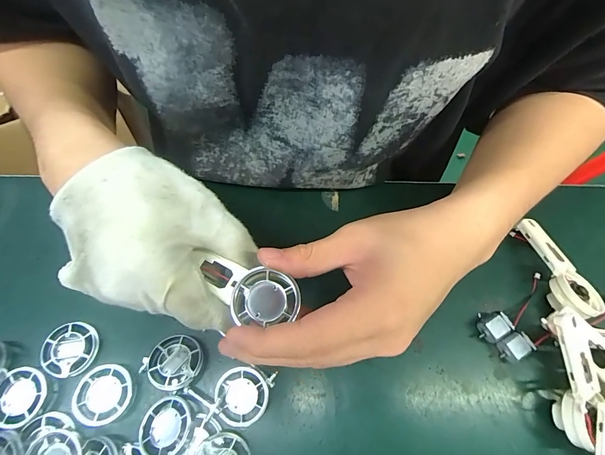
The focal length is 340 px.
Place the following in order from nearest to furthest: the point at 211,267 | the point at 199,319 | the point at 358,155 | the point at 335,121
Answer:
the point at 199,319 → the point at 211,267 → the point at 335,121 → the point at 358,155

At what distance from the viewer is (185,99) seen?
0.23 m

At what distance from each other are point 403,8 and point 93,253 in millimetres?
203

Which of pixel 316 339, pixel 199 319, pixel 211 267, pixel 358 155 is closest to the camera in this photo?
pixel 316 339

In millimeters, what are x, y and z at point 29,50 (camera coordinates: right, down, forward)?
(-211, -136, 262)

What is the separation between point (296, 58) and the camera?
209 millimetres

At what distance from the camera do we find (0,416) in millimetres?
235

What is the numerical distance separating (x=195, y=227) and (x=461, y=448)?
10.70 inches

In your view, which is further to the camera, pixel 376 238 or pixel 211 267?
pixel 211 267

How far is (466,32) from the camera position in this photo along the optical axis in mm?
191

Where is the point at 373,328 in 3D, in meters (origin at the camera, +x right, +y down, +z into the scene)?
(0.035, 0.049, 0.164)

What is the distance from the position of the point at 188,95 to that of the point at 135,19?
0.05 metres

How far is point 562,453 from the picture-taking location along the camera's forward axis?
24.7 cm

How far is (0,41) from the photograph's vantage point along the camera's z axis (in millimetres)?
260

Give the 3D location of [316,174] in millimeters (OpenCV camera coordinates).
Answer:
(12, -46, 291)

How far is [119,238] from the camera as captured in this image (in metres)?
0.17

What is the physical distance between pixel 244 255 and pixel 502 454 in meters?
0.25

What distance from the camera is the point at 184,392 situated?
0.808 feet

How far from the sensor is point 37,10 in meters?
0.25

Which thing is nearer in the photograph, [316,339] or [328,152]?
[316,339]

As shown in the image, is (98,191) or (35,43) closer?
(98,191)

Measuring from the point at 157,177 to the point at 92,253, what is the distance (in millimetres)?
52

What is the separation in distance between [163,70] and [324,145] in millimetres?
120
